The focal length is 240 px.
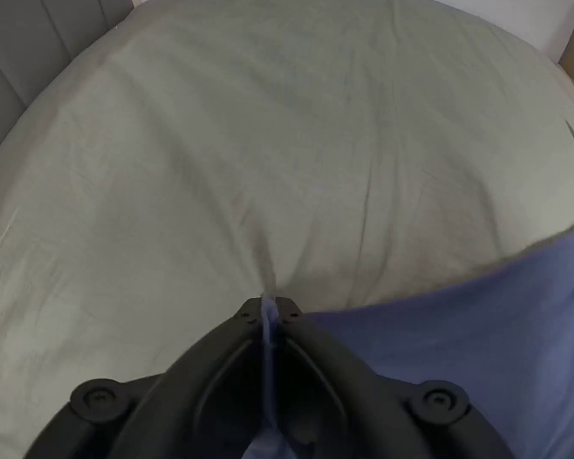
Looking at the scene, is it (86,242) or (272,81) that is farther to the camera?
(272,81)

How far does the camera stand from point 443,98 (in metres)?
0.175

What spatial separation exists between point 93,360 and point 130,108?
209 millimetres

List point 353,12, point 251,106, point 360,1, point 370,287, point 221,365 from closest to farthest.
point 221,365 < point 370,287 < point 251,106 < point 353,12 < point 360,1

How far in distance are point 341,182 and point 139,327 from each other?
141 mm

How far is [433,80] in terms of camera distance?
186 millimetres

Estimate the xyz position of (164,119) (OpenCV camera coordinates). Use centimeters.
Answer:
(-9.9, -8.7, 16.6)

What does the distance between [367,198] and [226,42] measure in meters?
0.243

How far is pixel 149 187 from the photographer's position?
14.1cm

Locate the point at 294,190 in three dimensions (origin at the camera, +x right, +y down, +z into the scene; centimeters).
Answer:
(0.5, -2.2, 13.8)

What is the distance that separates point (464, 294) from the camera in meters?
0.114

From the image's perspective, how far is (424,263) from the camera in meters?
0.121

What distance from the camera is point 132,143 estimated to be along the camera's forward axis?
0.157 metres

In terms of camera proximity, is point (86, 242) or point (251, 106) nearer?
point (86, 242)

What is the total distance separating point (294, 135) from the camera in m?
0.155

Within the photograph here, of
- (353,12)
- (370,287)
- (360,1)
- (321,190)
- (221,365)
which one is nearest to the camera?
(221,365)

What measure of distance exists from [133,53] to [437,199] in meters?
0.389

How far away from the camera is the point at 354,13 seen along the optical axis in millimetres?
257

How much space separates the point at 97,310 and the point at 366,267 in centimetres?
15.5

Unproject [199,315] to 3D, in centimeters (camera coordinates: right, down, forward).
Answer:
(-4.3, 4.4, 11.3)

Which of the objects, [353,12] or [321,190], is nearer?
[321,190]

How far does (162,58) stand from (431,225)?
317 millimetres

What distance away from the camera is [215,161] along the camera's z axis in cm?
14.8
